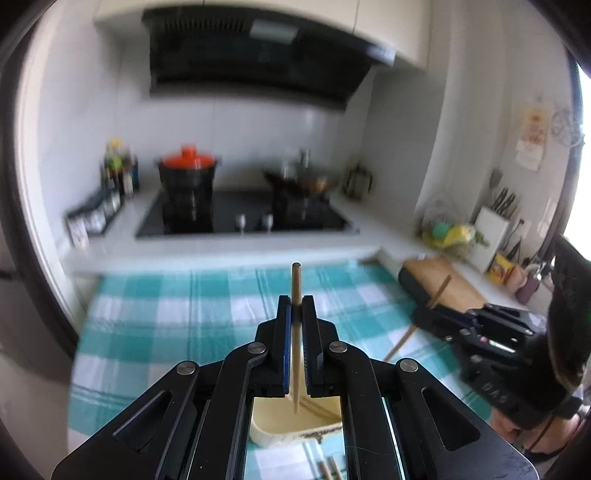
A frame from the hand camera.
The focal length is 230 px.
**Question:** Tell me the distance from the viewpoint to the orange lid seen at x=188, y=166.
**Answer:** 0.643 meters

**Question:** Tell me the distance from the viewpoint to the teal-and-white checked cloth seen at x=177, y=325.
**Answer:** 0.421 meters

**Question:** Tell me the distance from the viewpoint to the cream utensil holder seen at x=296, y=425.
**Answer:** 0.268 meters

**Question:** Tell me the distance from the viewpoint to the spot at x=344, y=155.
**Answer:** 1.162 meters

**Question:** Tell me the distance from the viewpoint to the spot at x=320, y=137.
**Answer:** 1.072 meters

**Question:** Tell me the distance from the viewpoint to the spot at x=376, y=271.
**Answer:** 0.727 meters

